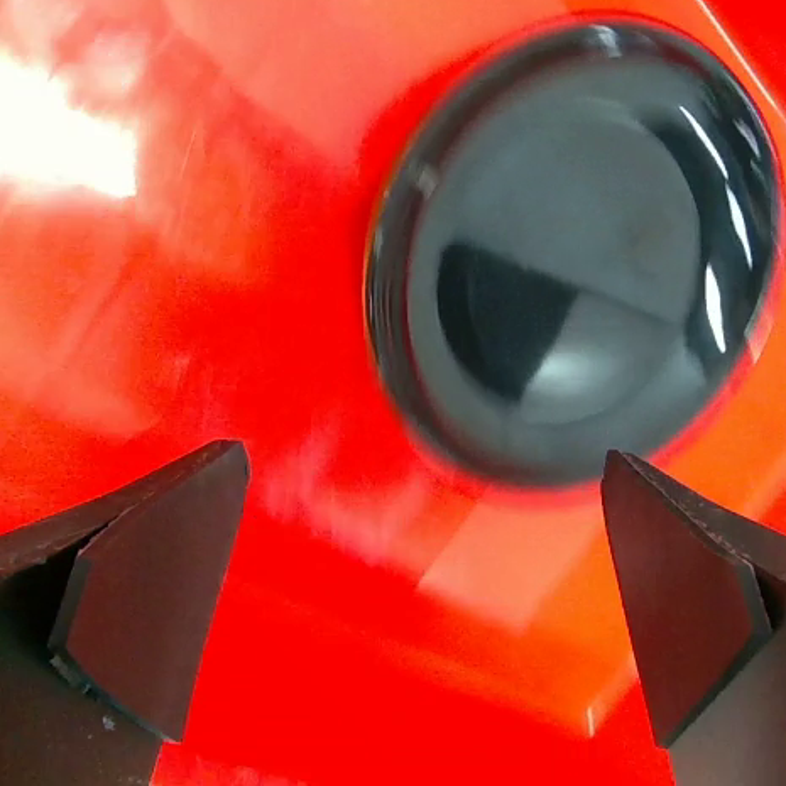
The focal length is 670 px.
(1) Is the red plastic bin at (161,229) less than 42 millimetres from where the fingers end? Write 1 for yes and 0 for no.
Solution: 0
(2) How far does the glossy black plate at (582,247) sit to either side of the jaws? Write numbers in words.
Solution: Right fifty millimetres.
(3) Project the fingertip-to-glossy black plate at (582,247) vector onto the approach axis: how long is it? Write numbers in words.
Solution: Ninety-four millimetres.
